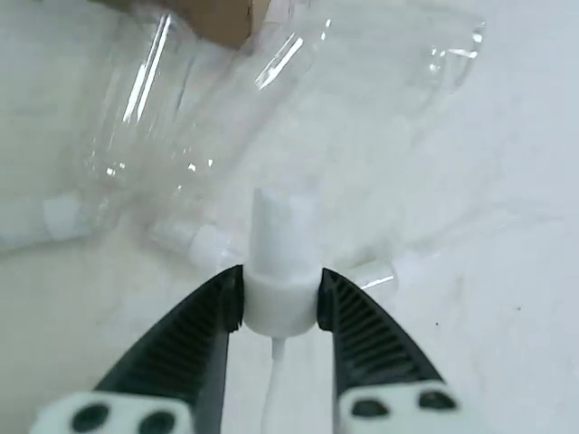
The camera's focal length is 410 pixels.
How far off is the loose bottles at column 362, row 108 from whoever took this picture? Looks like 251 millimeters.
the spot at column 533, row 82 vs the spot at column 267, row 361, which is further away The spot at column 533, row 82, it's more distant.
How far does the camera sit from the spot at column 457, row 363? Somewhere near 236 millimeters.
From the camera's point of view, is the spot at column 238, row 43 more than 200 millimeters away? Yes
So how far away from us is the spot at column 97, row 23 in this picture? Roughly 241 millimeters from the viewpoint.
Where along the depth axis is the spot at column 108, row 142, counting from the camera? Somewhere near 233 millimeters.
